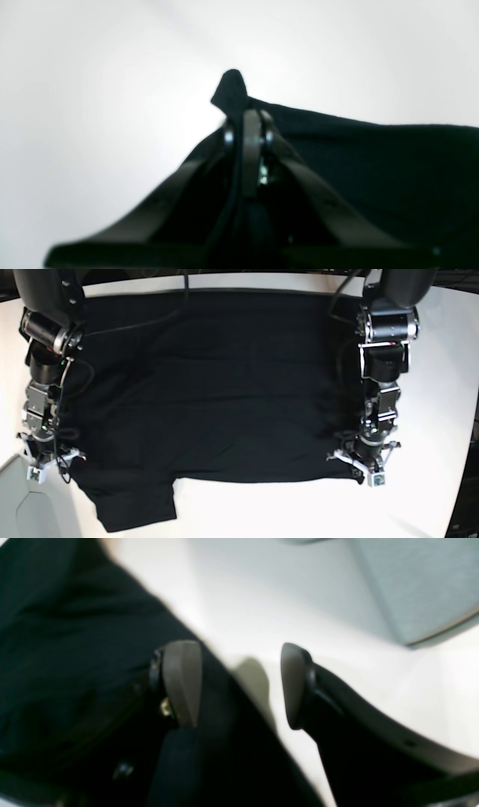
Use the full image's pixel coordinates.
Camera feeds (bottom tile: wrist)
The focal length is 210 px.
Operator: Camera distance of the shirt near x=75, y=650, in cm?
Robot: Approx. 12.4 centimetres.
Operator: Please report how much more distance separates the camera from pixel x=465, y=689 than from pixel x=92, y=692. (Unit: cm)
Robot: Approx. 2.9 centimetres.
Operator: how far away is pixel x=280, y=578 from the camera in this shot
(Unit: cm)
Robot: Approx. 16.3 centimetres.
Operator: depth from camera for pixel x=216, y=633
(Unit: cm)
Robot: Approx. 14.6 centimetres.
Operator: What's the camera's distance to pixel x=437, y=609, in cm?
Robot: Approx. 11.8 centimetres.
